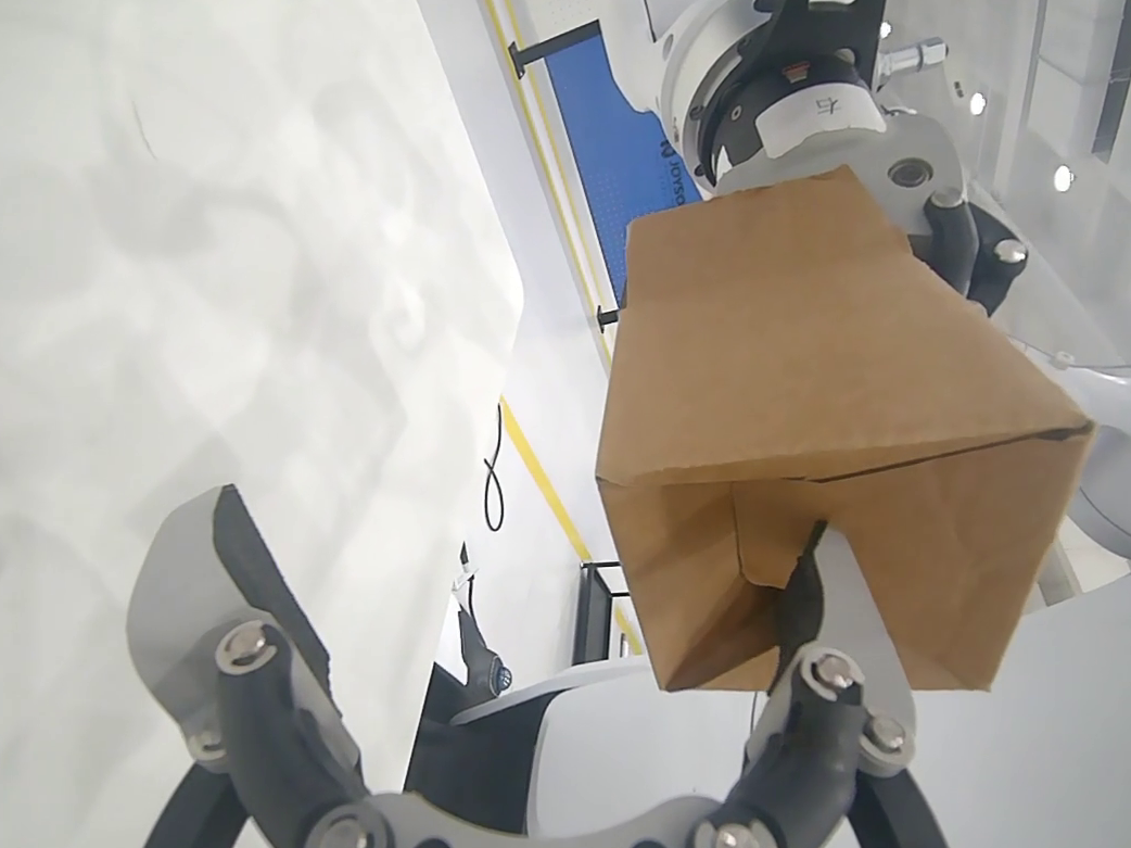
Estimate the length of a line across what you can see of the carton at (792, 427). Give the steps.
True size ≈ 8.2 cm
Opposite edges: (603, 427), (1093, 429)
Apparent size = √((1093 - 603)² + (429 - 427)²) = 490 px
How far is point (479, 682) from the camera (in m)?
0.854
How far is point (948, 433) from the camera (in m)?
0.086
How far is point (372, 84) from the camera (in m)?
0.341
